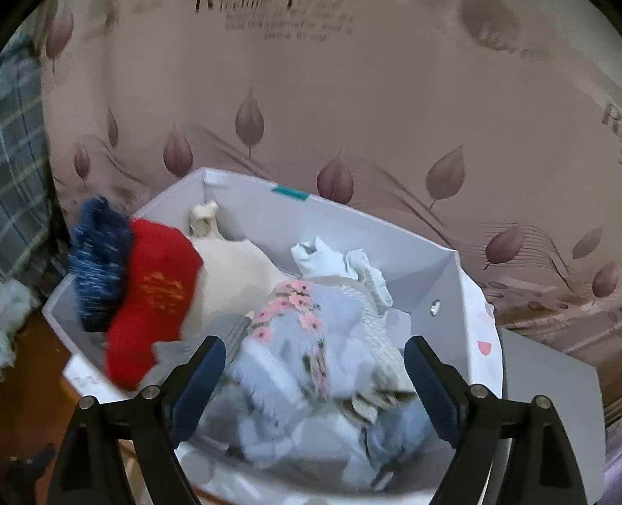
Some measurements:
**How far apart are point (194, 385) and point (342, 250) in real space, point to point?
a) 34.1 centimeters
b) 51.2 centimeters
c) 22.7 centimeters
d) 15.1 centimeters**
c

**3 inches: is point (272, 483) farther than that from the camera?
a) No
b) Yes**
b

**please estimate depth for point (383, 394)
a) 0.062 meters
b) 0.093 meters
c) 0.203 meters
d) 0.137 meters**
d

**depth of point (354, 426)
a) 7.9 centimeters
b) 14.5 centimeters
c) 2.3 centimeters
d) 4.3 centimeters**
b

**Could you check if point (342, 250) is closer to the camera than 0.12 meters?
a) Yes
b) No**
b

